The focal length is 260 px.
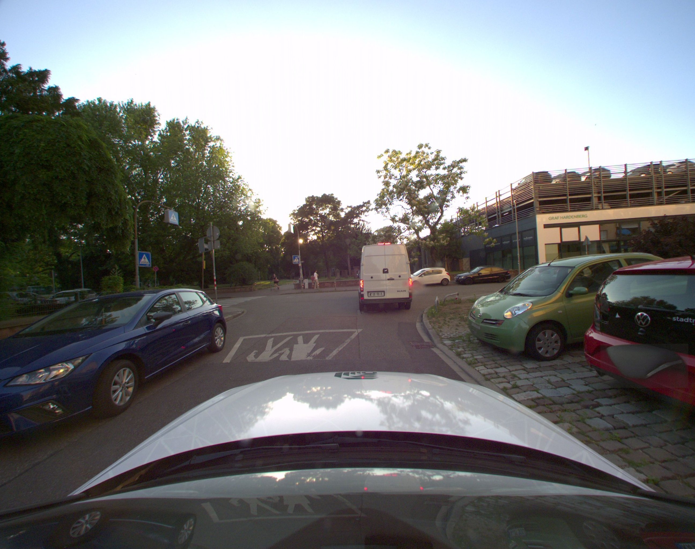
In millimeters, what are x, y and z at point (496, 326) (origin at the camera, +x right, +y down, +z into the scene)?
(2432, 890, 4394)

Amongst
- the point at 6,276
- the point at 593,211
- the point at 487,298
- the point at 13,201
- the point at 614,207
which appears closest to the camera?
the point at 487,298

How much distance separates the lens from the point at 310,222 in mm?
41991

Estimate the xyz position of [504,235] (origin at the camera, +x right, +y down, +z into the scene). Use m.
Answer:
(17.27, -4.19, 29.50)

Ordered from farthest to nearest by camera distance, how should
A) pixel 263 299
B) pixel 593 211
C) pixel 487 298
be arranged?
1. pixel 593 211
2. pixel 263 299
3. pixel 487 298

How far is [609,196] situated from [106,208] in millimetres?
41511

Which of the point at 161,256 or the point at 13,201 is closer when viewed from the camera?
the point at 13,201

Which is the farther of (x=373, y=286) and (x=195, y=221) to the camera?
(x=195, y=221)

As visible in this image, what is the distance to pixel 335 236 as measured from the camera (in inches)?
1667

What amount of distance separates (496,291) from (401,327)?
2767 mm

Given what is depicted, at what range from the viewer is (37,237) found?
672 cm

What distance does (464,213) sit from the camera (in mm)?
25500

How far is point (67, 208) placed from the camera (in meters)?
6.23

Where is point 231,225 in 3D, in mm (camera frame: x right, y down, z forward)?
(-13349, -5220, 28714)

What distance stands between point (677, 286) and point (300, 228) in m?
40.9

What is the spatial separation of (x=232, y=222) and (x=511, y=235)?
30.3 metres

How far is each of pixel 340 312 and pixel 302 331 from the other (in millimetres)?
3322

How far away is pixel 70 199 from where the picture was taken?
20.1 ft

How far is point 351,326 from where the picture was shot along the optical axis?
7.56 m

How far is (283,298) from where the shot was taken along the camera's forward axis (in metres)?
18.6

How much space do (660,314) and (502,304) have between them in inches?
91.5

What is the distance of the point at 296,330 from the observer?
7.19 meters
